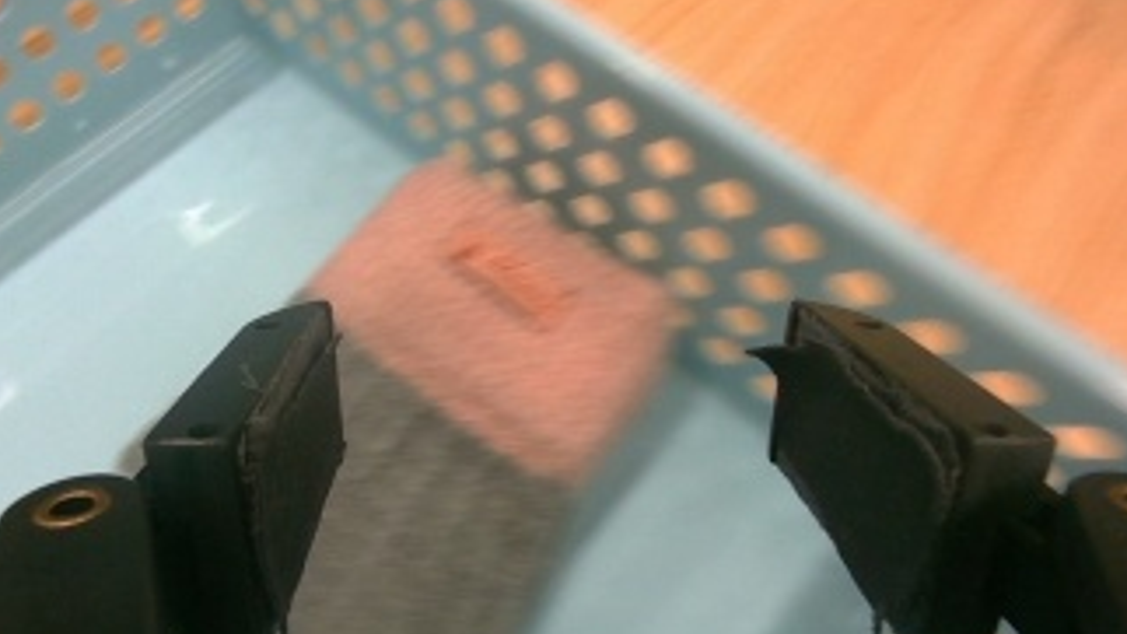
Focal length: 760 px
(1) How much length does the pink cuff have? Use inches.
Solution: 2.8
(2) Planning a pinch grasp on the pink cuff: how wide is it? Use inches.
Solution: 1.9
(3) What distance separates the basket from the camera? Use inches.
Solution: 6.5
